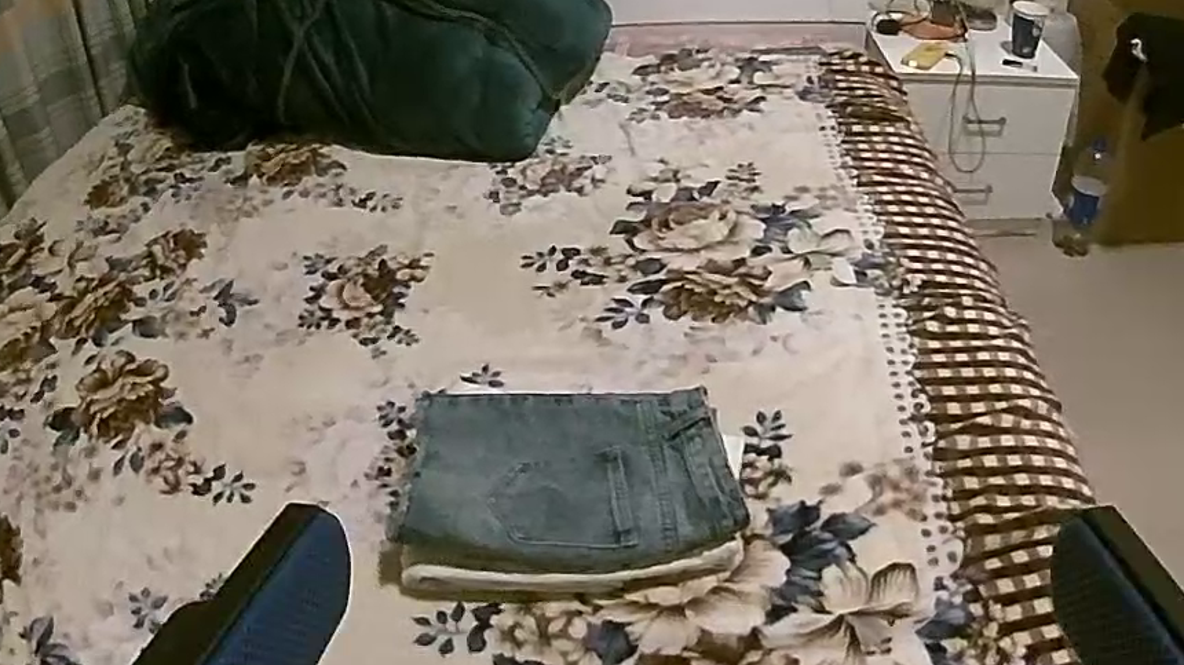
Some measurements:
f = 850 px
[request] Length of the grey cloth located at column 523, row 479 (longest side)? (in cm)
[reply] 33.3 centimeters
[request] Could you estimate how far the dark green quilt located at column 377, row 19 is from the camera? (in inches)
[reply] 59.9 inches
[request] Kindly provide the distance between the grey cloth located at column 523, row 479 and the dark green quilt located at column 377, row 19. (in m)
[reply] 1.063 meters
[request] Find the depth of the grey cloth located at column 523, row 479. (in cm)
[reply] 85.1 centimeters
